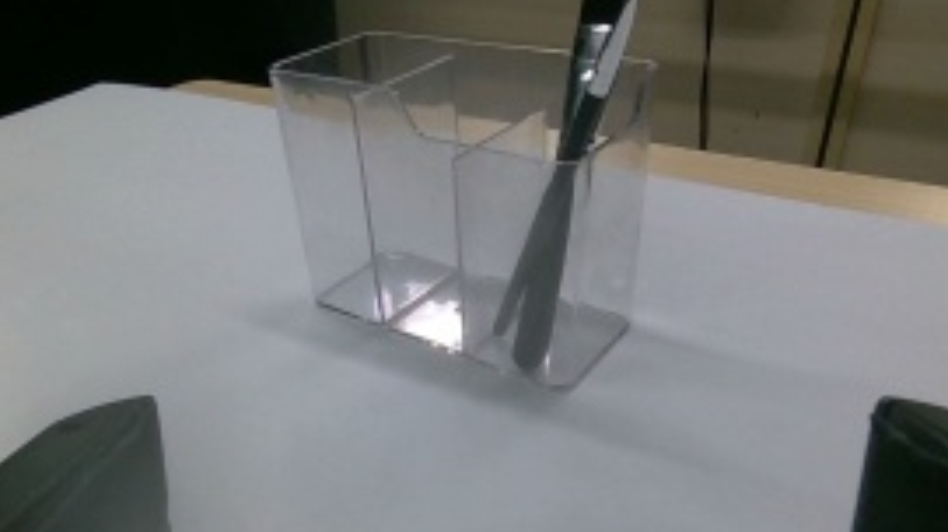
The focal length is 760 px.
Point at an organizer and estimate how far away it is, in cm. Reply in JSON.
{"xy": [446, 190], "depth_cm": 25.1}
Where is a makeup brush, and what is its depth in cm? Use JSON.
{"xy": [540, 260], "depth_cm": 24.3}
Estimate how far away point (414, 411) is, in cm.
26.9
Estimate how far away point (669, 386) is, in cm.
27.0
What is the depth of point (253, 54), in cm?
123.7
